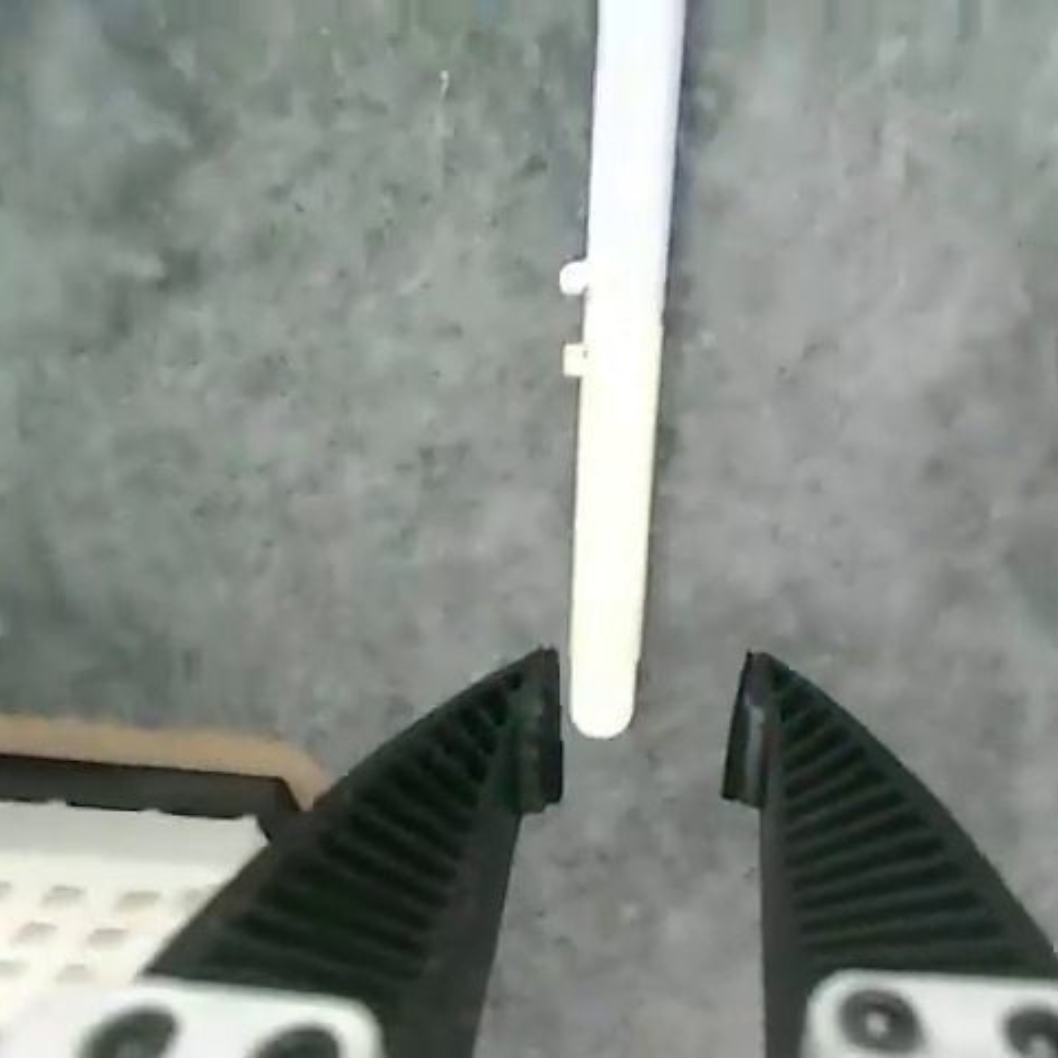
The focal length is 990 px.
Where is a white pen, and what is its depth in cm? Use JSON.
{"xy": [629, 355], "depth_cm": 15.4}
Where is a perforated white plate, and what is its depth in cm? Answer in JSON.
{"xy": [36, 882], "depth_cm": 16.0}
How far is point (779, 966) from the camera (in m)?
0.086
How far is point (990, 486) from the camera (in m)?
0.175
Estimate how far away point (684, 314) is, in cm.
16.2
